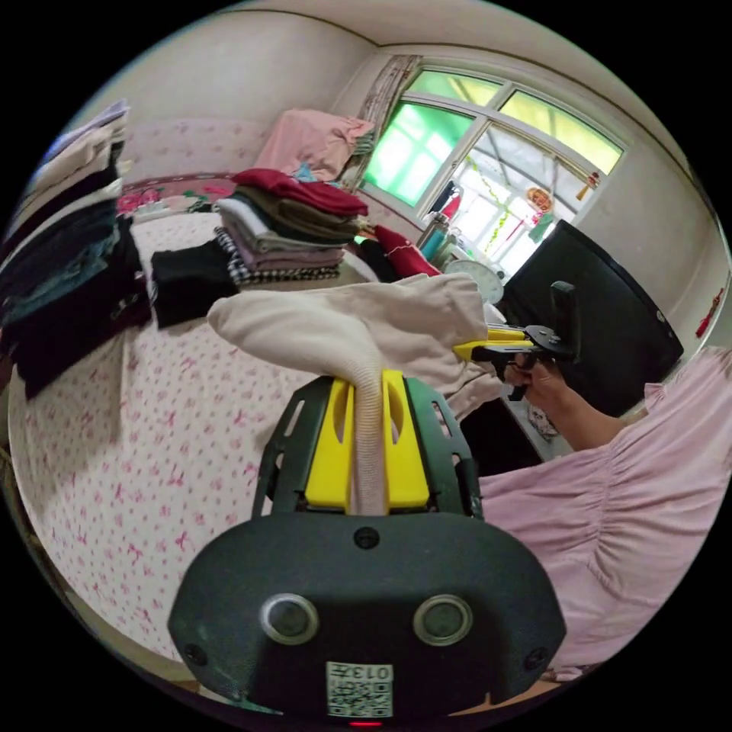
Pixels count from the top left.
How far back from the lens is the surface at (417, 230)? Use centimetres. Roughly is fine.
139 cm
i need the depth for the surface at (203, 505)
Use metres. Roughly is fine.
0.22 m
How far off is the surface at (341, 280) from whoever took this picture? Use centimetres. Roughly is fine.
73 cm
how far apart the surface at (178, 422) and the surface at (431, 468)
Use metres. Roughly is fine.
0.40 m
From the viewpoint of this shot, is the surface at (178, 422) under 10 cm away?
no
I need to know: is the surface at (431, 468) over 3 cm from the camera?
yes
